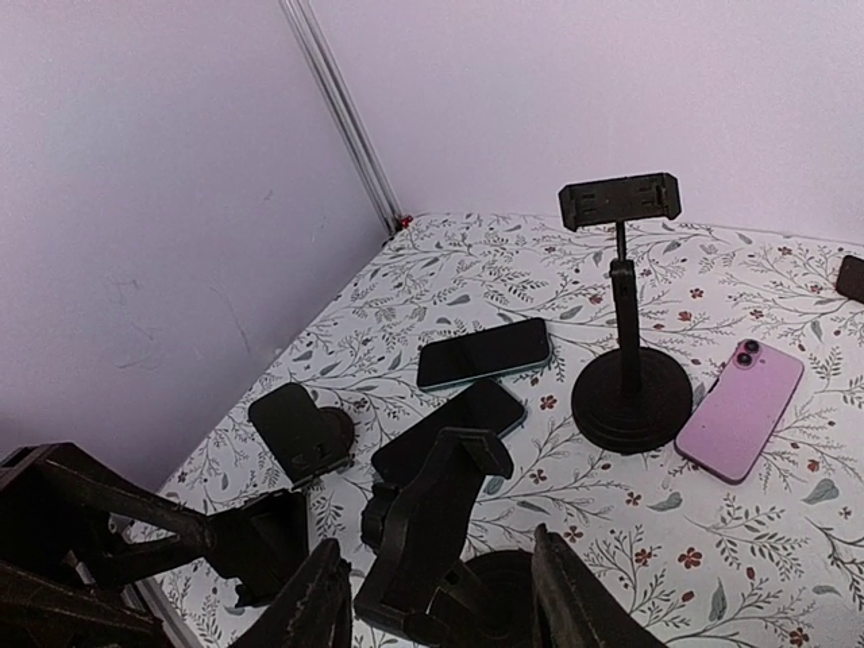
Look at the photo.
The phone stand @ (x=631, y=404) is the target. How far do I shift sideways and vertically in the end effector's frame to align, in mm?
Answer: right 169 millimeters / down 133 millimeters
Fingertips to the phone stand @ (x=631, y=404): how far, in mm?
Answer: 321 millimeters
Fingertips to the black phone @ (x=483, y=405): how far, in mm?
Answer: 347 millimeters
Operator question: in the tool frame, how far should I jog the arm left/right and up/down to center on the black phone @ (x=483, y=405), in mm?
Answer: right 49 millimeters / down 172 millimeters
